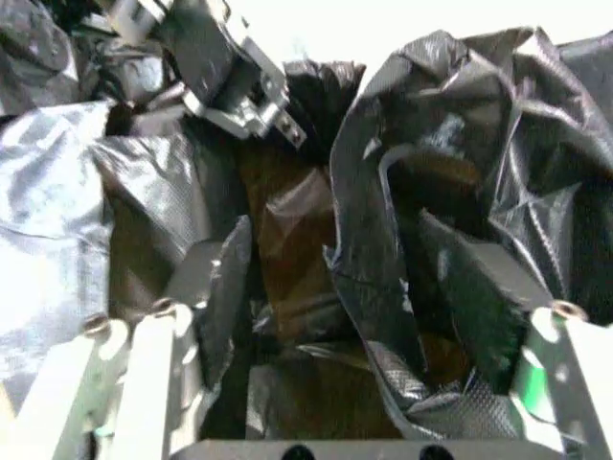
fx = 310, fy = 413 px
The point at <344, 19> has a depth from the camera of 49 cm.
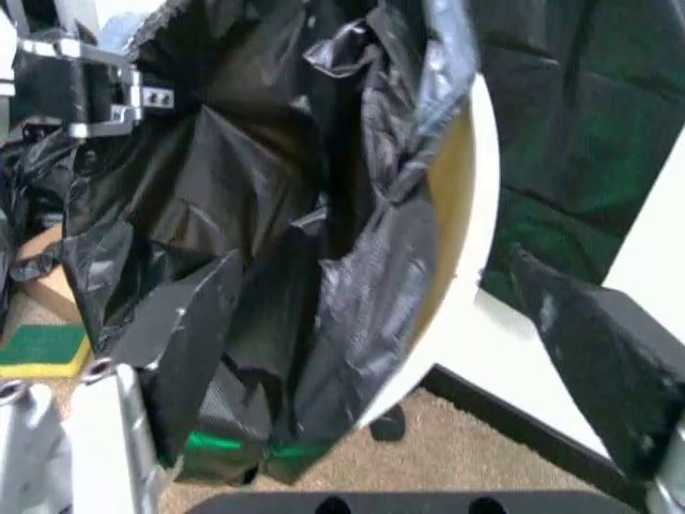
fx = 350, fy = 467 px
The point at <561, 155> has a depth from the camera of 38 cm.
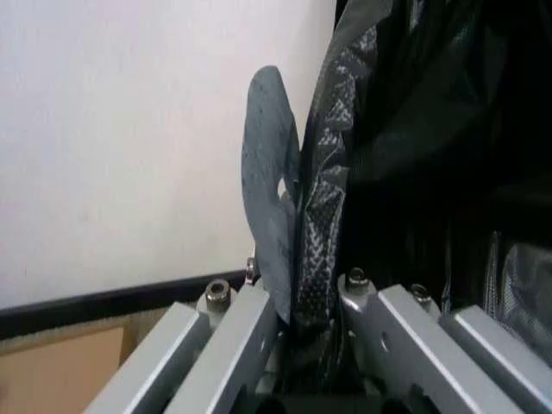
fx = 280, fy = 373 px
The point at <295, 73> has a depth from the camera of 37 cm.
